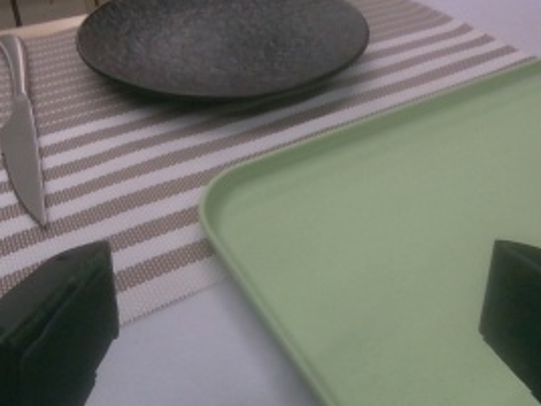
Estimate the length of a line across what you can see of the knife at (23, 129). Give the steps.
Actual size ≈ 2.0 cm
Edges: (1, 133), (35, 128)
Size in the image = √((35 − 1)² + (133 − 128)²) = 34 px
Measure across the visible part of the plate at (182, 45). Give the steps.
Actual size ≈ 19.4 cm
Edges: (77, 46), (366, 46)
Size in the image = 366 − 77 = 289 px
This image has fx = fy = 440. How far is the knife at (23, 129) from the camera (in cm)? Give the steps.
Depth = focal length × actual size ÷ size in the image = 440 × 2.0 ÷ 34 = 25.9 cm
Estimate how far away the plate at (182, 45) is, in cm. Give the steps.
Depth = focal length × actual size ÷ size in the image = 440 × 19.4 ÷ 289 = 29.5 cm
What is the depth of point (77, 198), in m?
0.223
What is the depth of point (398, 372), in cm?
16.2
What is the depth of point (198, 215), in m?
0.198
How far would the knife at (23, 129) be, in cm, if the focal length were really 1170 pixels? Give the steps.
Depth = focal length × actual size ÷ size in the image = 1170 × 2.0 ÷ 34 = 68.8 cm
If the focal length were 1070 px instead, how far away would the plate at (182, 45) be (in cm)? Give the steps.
Depth = focal length × actual size ÷ size in the image = 1070 × 19.4 ÷ 289 = 71.8 cm
